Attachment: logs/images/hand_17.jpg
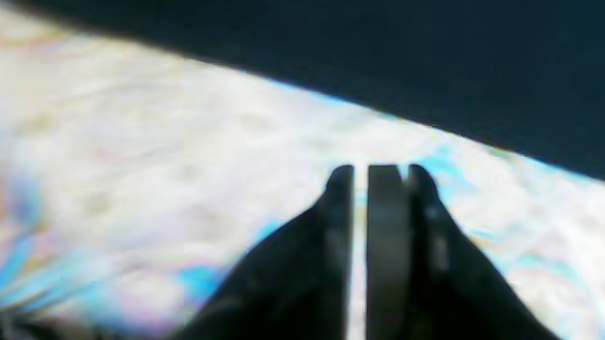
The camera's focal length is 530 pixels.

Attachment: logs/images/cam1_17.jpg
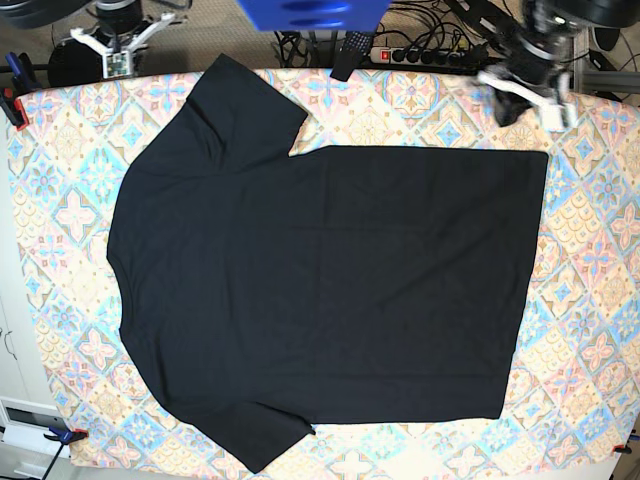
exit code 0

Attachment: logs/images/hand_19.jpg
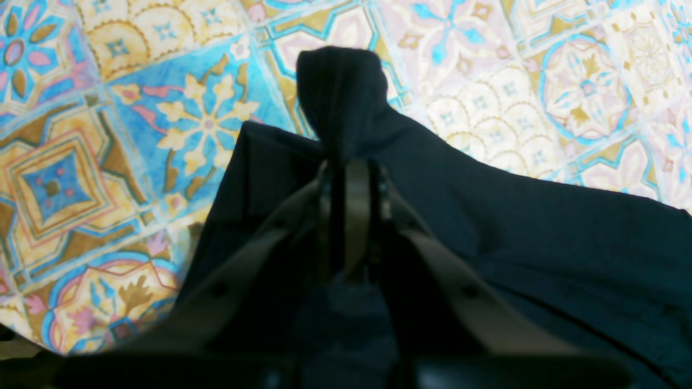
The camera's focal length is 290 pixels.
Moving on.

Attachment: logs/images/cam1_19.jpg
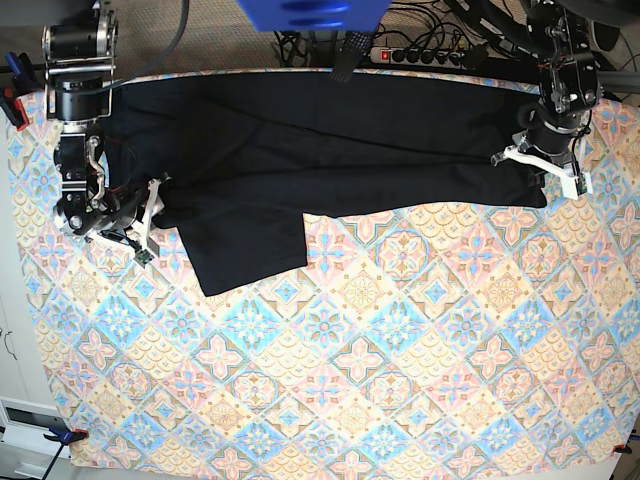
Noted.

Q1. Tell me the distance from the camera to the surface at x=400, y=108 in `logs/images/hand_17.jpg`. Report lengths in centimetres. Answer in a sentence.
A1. The surface at x=400, y=108 in `logs/images/hand_17.jpg` appears at a camera distance of 22.1 centimetres.

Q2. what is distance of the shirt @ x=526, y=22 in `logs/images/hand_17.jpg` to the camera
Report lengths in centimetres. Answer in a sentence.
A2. The distance between the lens and the shirt @ x=526, y=22 in `logs/images/hand_17.jpg` is 23.2 centimetres.

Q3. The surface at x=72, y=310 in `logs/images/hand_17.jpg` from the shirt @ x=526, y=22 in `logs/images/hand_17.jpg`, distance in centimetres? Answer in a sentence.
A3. The straight-line distance between the surface at x=72, y=310 in `logs/images/hand_17.jpg` and the shirt @ x=526, y=22 in `logs/images/hand_17.jpg` is 22.0 centimetres.

